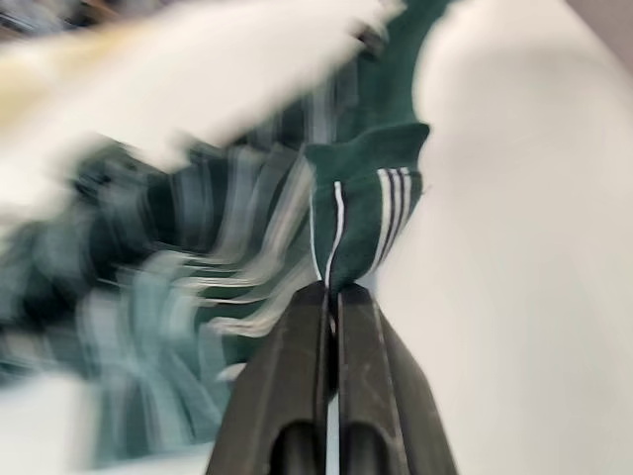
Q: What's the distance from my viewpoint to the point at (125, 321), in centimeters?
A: 16.1 cm
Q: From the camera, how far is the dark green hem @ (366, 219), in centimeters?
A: 8.7 cm
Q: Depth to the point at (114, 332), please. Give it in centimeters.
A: 16.0 cm
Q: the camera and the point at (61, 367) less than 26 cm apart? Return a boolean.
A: True
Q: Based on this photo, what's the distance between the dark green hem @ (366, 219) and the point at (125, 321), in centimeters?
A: 14.7 cm
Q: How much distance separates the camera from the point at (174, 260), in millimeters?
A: 179 mm
